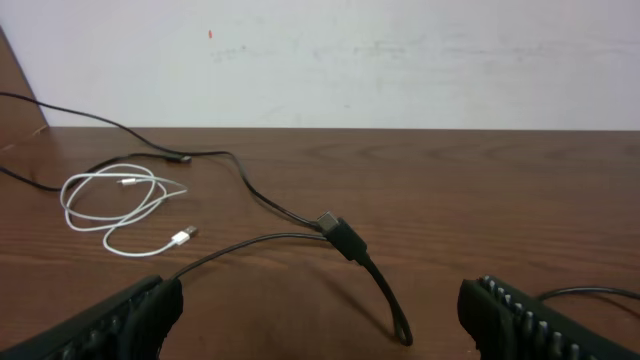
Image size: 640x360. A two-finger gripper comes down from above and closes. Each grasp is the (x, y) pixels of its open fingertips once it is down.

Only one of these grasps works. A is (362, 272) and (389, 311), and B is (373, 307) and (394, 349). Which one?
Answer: A

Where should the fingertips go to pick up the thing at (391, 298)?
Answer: [[349, 305], [414, 271]]

